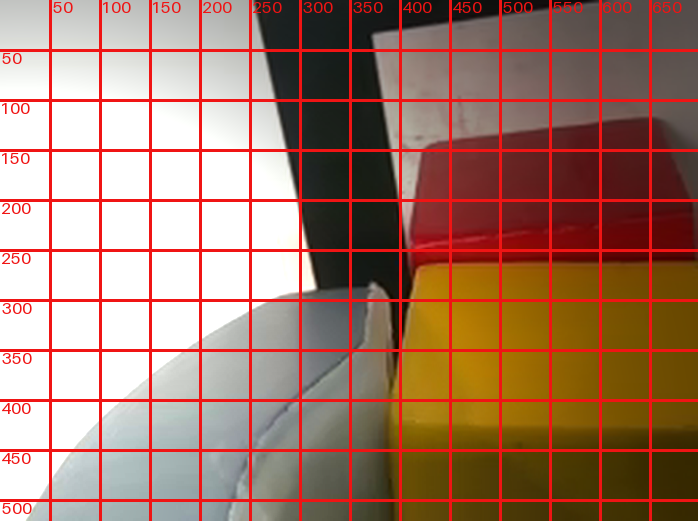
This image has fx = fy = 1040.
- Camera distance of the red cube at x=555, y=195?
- Somewhere near 0.151m.
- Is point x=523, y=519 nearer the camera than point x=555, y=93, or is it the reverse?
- Closer: point x=523, y=519
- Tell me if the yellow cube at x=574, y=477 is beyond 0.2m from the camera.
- no
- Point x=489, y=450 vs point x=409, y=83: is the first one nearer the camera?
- yes
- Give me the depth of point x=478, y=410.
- 0.111m, roughly.
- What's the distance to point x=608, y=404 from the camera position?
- Point x=608, y=404 sits about 0.109m away.
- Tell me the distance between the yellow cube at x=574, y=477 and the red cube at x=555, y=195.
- It comes to 0.054m.
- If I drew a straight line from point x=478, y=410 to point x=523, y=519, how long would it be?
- 0.013m
